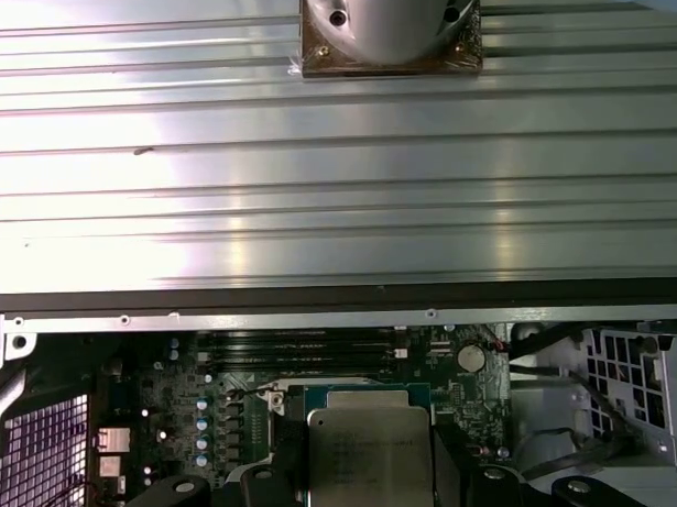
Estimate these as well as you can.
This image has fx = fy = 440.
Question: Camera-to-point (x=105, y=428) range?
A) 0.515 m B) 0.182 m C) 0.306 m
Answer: C) 0.306 m

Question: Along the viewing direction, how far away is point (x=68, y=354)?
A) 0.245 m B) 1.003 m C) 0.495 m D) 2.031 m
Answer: A) 0.245 m

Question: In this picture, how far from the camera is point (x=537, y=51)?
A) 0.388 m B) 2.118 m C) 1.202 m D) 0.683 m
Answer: A) 0.388 m

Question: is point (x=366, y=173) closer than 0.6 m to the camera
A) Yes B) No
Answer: A) Yes

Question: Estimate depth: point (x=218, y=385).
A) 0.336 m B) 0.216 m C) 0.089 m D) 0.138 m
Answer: A) 0.336 m

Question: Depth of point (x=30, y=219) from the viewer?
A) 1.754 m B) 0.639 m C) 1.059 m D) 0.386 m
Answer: D) 0.386 m

